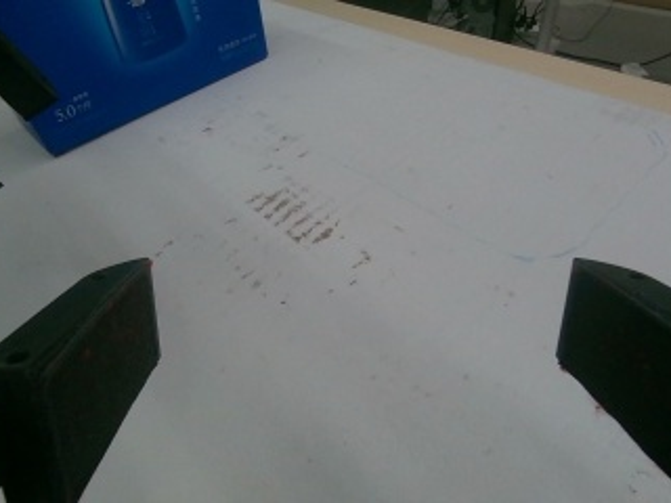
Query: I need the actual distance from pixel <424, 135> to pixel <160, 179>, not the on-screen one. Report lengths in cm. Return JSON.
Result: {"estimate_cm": 23.3}
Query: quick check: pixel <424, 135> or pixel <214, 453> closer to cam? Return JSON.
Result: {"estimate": "pixel <214, 453>"}
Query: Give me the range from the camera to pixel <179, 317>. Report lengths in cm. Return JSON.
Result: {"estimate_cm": 28.9}
